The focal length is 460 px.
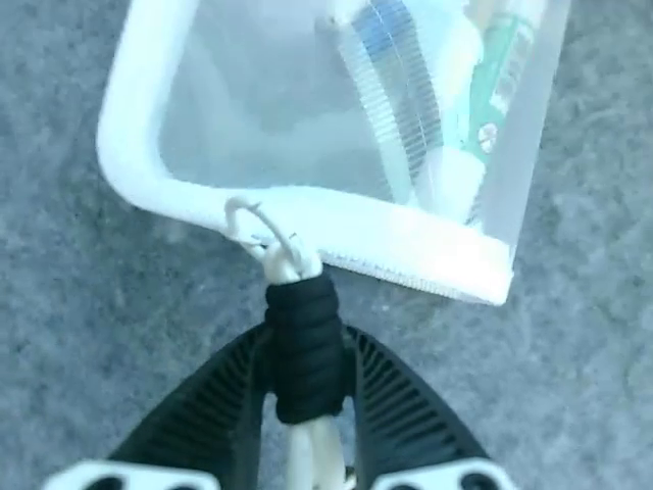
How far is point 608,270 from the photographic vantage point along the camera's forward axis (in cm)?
16.7

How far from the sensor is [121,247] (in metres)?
0.157

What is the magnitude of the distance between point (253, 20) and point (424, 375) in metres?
0.139

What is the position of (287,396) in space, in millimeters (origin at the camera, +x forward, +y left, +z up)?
(107, 12, -35)

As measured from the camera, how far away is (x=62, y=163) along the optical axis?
0.158 m

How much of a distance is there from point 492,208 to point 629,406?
0.085 m

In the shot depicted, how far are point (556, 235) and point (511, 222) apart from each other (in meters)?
0.017

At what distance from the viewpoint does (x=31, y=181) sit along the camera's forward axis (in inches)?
6.19

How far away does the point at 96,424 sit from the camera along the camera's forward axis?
152mm

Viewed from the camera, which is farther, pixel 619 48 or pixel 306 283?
pixel 619 48

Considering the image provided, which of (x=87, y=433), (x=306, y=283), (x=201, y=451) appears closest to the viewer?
(x=201, y=451)

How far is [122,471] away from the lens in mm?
71

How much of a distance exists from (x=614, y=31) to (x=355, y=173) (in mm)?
114

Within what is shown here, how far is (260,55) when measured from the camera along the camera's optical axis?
16.5 centimetres

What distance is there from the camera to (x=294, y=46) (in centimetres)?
16.5

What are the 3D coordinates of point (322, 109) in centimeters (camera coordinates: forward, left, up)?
(16.5, 0.6, 4.8)

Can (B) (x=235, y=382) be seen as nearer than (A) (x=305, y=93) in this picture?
Yes

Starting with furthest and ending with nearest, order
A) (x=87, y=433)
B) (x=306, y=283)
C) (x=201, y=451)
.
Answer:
(x=87, y=433), (x=306, y=283), (x=201, y=451)

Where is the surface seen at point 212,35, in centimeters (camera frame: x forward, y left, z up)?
(16.4, 4.5, 7.5)

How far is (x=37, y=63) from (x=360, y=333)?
146 millimetres

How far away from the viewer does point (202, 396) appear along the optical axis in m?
0.093

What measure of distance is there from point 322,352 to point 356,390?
14 millimetres
